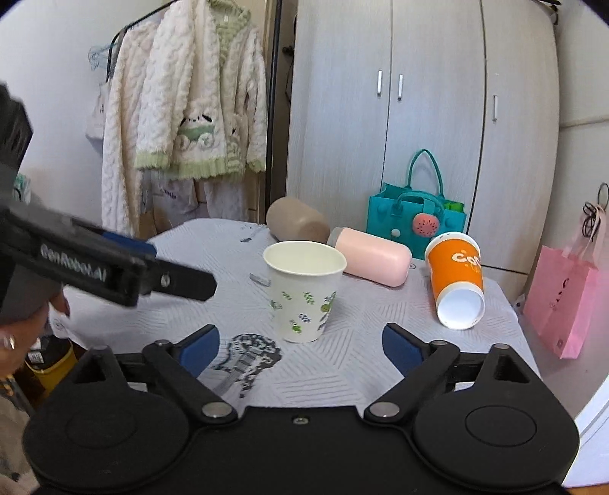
How long do you think the pink bottle near [379, 260] is, in cm? Format: JSON Answer: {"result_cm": 11.1}
What's the minimum gripper opening that fits around the pink bottle near [379, 260], in cm? Format: JSON Answer: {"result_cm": 5.9}
Jaw opening for the white cup near [301, 299], in cm? Format: JSON Answer: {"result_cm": 5.9}
I want to know how far the orange cup near [453, 255] is from the camera. Measure in cm. Format: JSON Answer: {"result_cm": 32.8}
How long is it, the white cup near [301, 299], in cm? Format: JSON Answer: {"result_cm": 9.4}
